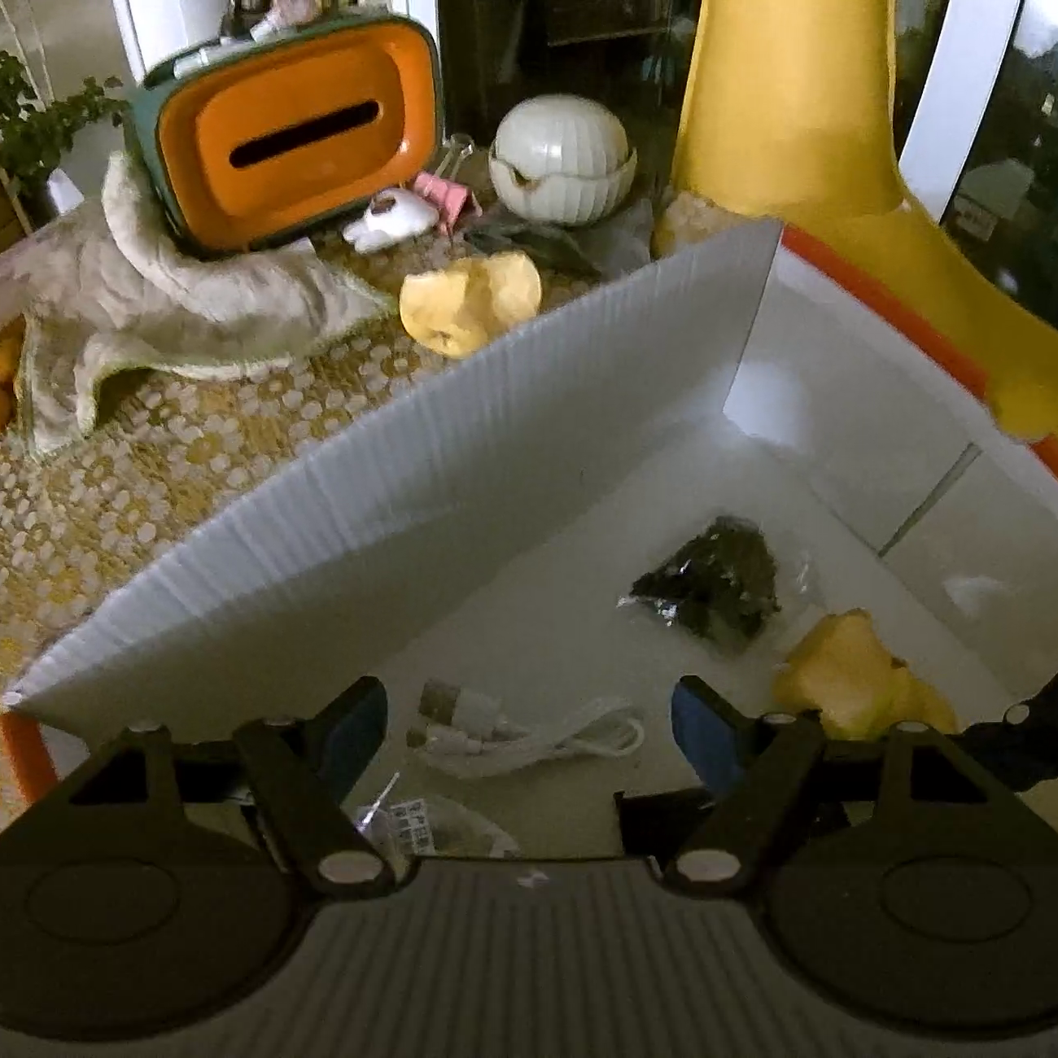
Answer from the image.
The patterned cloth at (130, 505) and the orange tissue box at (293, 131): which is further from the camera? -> The orange tissue box.
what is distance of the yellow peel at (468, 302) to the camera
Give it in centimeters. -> 25.8 cm.
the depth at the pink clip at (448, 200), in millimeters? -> 350 mm.
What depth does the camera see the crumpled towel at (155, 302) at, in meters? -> 0.276 m.
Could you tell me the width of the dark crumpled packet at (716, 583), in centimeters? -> 4.3 cm.
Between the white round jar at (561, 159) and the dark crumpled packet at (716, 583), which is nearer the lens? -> The dark crumpled packet.
